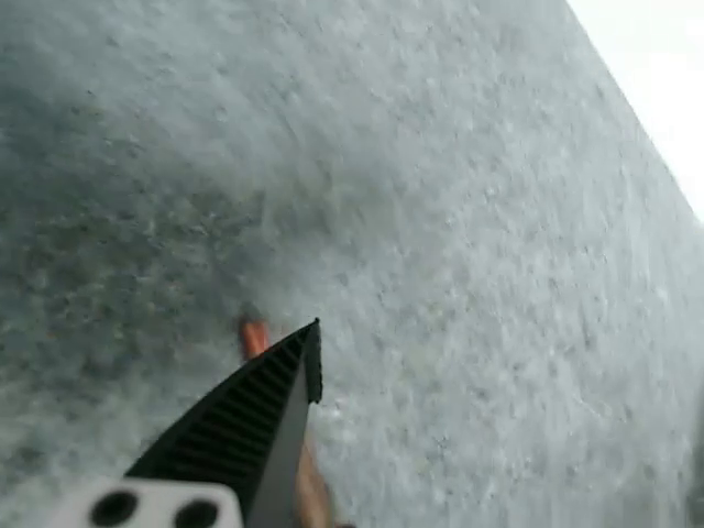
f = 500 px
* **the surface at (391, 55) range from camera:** 0.23 metres
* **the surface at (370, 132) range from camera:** 0.21 metres
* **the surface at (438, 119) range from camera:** 0.24 metres
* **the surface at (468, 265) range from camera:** 0.22 metres
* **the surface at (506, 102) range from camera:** 0.27 metres
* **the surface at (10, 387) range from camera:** 0.12 metres
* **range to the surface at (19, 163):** 0.13 metres
